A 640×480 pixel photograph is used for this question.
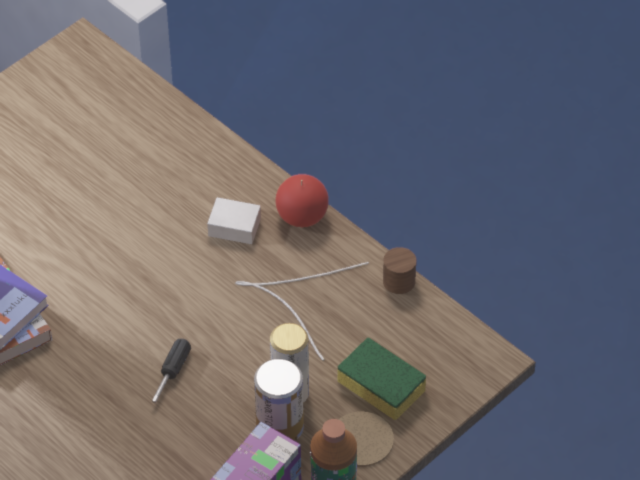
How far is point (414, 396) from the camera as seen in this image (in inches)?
130.24

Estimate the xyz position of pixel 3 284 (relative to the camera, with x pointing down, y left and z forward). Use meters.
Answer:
(0.064, 0.457, 3.392)

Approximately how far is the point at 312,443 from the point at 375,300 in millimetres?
345

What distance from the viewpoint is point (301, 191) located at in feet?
11.40

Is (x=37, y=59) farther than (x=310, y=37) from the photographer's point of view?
No

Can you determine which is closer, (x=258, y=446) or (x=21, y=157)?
(x=258, y=446)

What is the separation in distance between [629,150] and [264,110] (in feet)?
2.52

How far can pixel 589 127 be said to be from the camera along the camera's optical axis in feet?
16.14

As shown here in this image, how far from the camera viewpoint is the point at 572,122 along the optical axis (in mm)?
4929

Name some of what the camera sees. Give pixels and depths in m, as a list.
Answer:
- sponge (381,378): 3.303 m
- box (234,220): 3.493 m

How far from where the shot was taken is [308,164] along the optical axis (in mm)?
4858

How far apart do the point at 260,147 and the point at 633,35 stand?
86.4cm

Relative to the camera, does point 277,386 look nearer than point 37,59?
Yes

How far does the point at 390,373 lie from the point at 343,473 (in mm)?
204

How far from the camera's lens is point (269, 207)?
11.641ft

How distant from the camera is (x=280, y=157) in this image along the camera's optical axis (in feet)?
15.98

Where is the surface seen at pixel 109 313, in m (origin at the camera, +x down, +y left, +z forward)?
(0.107, 0.306, 3.422)

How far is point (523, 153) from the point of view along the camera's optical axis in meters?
4.88
